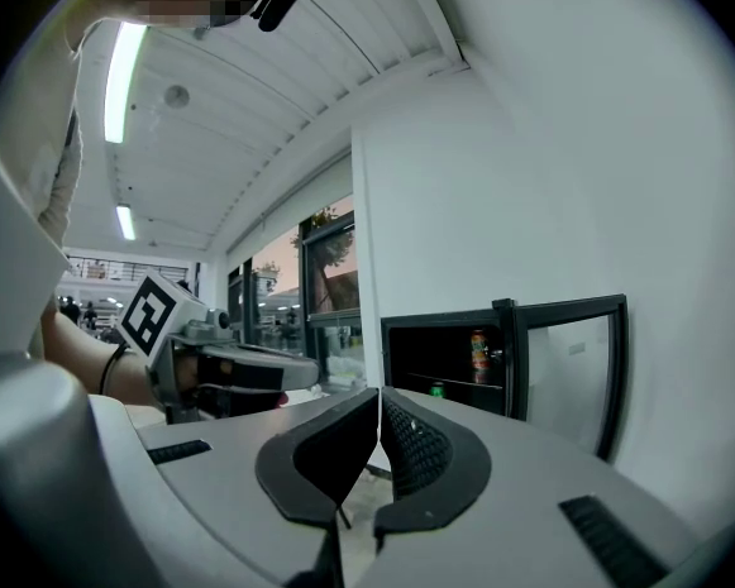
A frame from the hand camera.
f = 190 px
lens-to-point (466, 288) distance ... 0.73 m
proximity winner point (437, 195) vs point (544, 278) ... Point (544, 278)
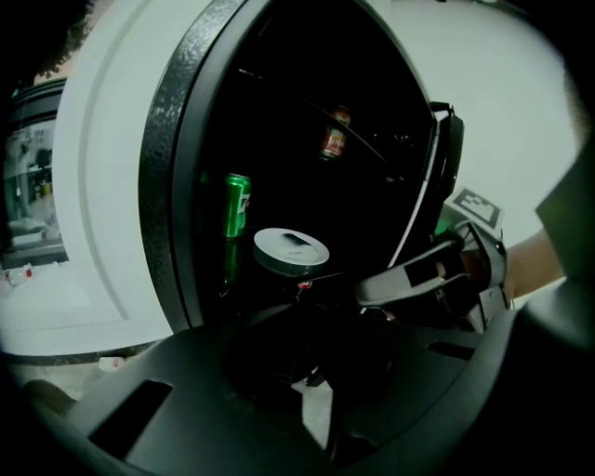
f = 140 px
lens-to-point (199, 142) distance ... 0.05 m
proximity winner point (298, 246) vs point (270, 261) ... Point (270, 261)
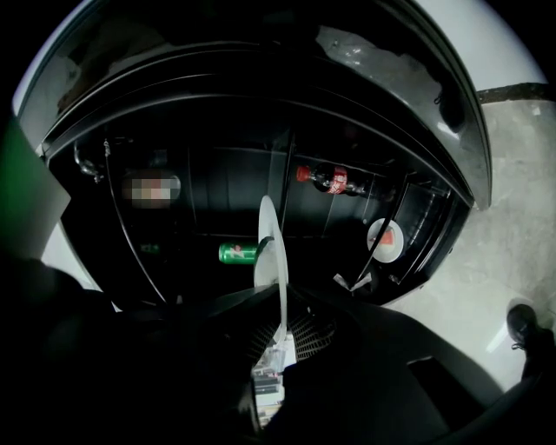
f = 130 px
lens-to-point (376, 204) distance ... 0.42 m
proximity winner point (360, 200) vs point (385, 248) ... Point (385, 248)
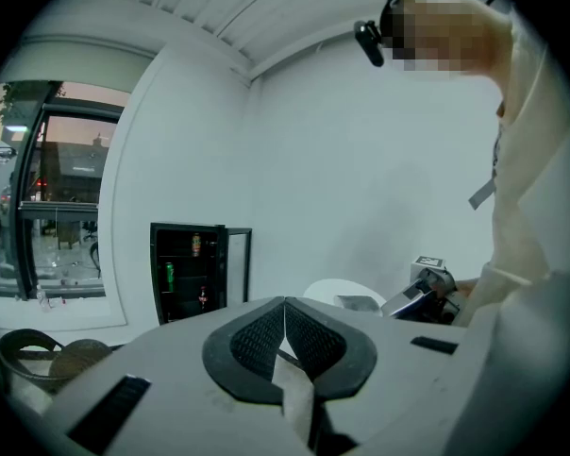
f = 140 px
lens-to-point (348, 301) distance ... 0.19 m
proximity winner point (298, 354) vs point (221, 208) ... Point (298, 354)
